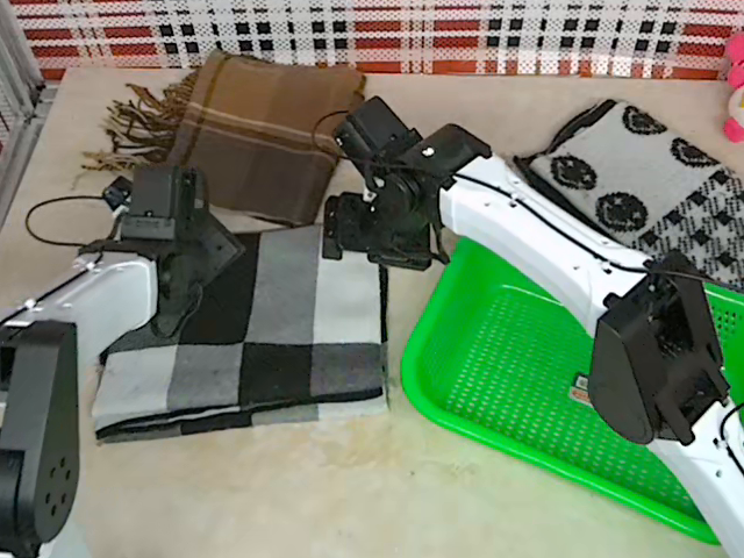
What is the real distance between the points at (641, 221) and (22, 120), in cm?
89.1
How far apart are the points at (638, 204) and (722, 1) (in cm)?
34.3
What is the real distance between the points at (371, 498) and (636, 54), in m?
0.75
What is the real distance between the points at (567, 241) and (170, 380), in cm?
49.4
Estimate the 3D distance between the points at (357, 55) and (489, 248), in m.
0.62
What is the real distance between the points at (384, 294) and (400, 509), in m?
0.25
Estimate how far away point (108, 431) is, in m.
0.90
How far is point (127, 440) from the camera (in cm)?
89.8
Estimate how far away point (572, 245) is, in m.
0.66
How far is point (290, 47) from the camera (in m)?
1.26
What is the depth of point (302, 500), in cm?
86.6
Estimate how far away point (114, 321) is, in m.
0.63
